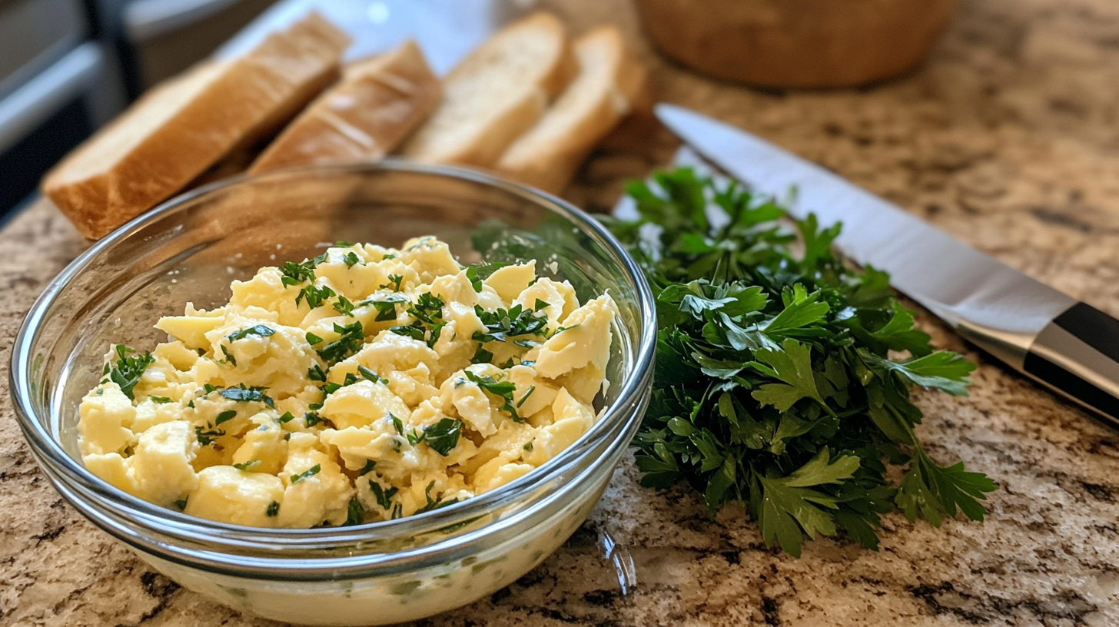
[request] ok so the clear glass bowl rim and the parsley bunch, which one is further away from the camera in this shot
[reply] The parsley bunch
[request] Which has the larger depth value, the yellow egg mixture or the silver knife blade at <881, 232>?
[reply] The silver knife blade
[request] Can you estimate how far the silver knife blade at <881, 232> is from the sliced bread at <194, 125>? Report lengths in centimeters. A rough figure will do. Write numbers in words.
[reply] Twenty-five centimetres
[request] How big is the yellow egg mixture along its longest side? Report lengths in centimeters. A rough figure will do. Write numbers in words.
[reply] Thirteen centimetres
